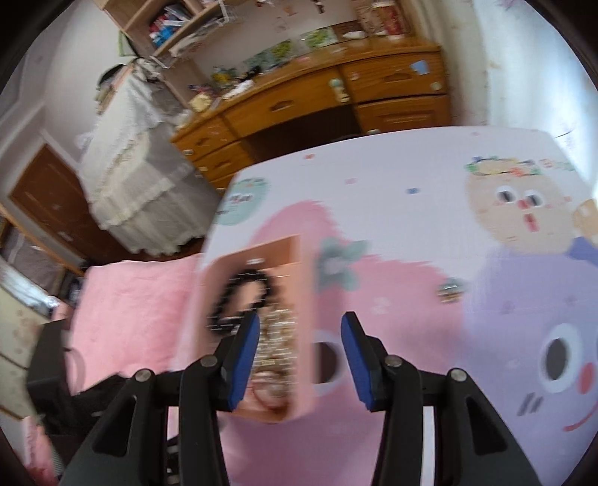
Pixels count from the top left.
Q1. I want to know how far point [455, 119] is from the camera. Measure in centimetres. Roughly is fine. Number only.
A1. 55

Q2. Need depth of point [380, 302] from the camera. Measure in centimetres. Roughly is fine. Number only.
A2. 21

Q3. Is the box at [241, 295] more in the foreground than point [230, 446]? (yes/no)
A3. No.

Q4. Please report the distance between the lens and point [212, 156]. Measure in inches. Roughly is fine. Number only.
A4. 38

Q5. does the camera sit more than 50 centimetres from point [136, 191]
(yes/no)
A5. Yes.

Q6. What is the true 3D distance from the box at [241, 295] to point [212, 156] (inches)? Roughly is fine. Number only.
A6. 37

